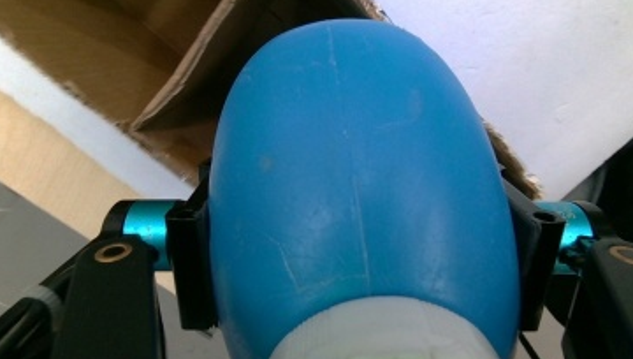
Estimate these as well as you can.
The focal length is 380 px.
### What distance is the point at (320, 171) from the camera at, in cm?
6.9

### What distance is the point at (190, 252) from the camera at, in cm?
8.0

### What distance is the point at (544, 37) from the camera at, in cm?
29.2

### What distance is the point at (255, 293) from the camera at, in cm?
6.7

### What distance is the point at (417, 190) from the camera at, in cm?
6.8

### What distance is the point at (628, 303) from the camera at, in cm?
6.2

